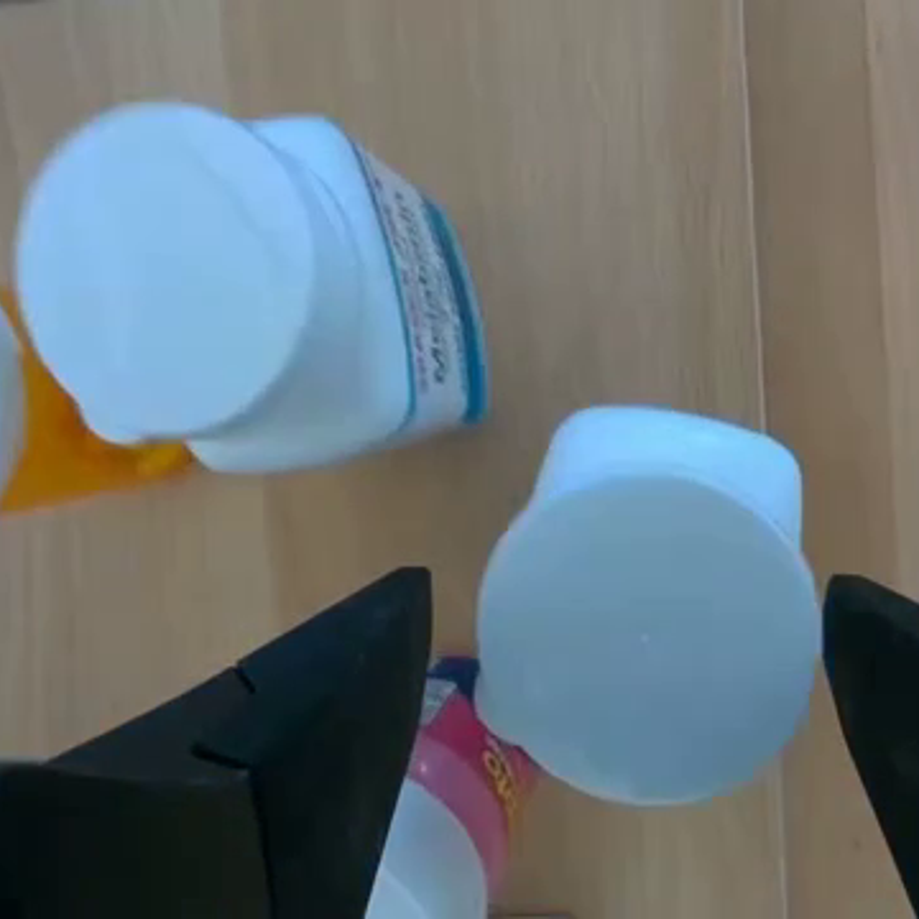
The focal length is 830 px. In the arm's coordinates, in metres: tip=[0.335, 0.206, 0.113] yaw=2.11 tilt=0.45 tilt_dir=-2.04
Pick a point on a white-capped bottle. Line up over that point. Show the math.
White-capped bottle: at (652, 626)
Spot straight below the gripper: (632, 610)
Offset right in the image ≈ 0.005 m
Offset up in the image ≈ 0.001 m
Image right, in the arm's axes = (cos(yaw), sin(yaw)) = (cos(2.11), sin(2.11)) = (-0.513, 0.858)
Image up, in the arm's axes = (-sin(yaw), cos(yaw)) = (-0.858, -0.513)
Move = offset right * image right + offset up * image up = 0.005 * (-0.513, 0.858) + 0.001 * (-0.858, -0.513) = (-0.003, 0.004) m
Goal = tip + move = (0.335, 0.206) + (-0.003, 0.004) = (0.332, 0.210) m
Length of the move = sqrt((-0.003)^2 + 0.004^2) = 0.005 m
Lined up before moving (within 0.02 m)? 0.005 < 0.02, so yes
